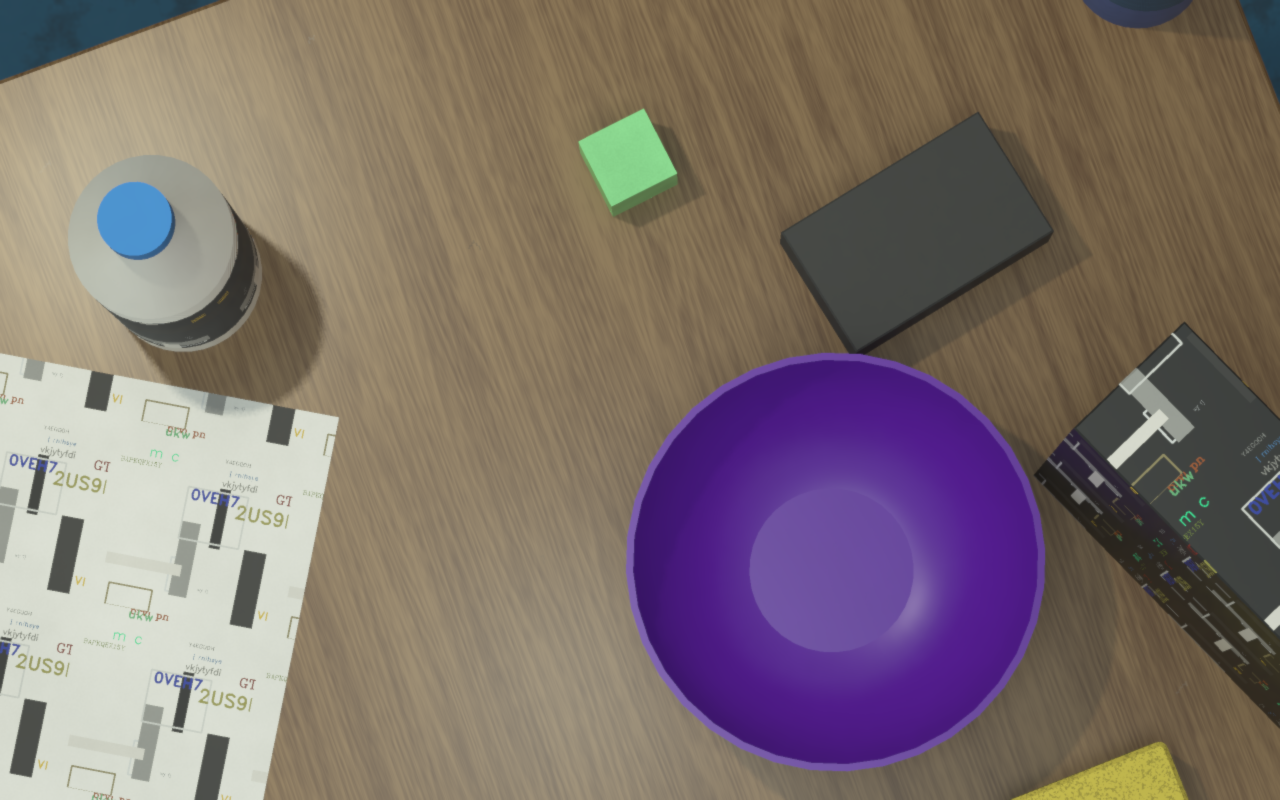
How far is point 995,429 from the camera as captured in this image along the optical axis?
1.878 m

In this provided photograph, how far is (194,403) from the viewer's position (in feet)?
6.389

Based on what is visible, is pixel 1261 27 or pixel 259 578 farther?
pixel 1261 27

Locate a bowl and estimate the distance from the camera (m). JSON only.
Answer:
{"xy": [835, 562], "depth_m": 1.932}

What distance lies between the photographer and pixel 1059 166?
195.3 centimetres

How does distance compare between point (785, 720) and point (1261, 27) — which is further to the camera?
point (1261, 27)

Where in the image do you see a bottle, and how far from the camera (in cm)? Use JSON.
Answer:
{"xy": [165, 253], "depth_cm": 180.3}

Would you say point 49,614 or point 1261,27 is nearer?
point 49,614

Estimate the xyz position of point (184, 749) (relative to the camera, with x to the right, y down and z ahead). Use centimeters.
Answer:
(-19.8, 15.2, 193.2)

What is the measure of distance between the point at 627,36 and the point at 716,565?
0.779 ft

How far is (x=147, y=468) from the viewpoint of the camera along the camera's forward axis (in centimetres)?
194.5

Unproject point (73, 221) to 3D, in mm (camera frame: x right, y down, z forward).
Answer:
(-233, -74, 1832)

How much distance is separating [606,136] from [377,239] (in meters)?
0.114

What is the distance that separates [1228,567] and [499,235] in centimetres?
39.7

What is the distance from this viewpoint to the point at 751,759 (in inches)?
75.91

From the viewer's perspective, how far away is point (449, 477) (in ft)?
6.374

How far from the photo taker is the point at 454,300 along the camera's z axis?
1.951 m

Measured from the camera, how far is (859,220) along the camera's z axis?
1.915 metres

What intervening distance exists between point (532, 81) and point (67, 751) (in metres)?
0.357
